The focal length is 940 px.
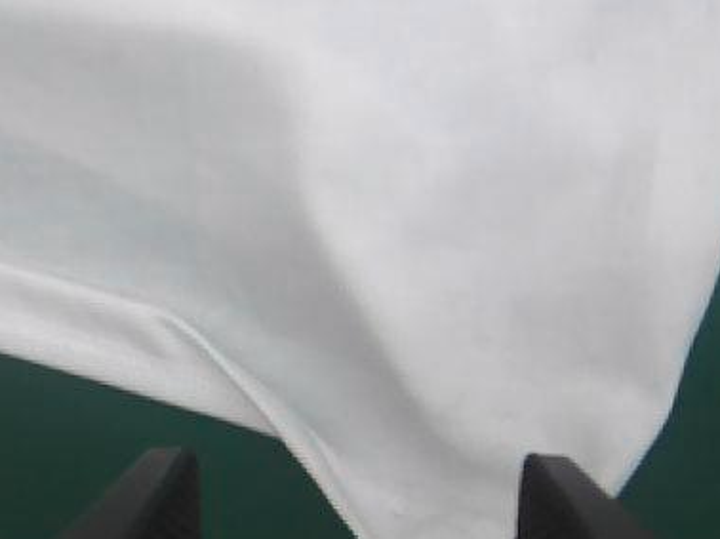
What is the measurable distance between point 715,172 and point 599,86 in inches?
1.16

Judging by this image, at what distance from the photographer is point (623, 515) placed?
101mm

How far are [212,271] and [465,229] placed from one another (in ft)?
0.216

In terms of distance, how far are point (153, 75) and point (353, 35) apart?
5.0 centimetres

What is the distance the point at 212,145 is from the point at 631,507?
0.419ft

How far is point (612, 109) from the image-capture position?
7.84 inches

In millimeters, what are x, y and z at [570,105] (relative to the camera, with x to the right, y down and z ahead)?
(45, -35, 201)

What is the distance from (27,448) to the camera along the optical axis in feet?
0.875

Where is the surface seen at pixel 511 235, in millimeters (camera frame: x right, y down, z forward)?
(34, -8, 210)

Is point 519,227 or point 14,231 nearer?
point 519,227

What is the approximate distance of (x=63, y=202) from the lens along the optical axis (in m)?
0.246

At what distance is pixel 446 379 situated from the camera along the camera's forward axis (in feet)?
0.707

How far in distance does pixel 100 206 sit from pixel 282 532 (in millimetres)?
96

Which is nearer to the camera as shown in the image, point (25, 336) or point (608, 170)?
point (608, 170)

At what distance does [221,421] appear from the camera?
24.3 centimetres

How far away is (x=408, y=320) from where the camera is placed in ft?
0.702

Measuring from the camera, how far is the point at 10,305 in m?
0.256

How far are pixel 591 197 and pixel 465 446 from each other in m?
0.064

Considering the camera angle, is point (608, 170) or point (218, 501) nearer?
point (608, 170)

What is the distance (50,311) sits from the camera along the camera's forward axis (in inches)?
9.93

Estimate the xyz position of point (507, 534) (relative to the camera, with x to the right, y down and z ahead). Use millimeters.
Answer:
(34, 62, 220)
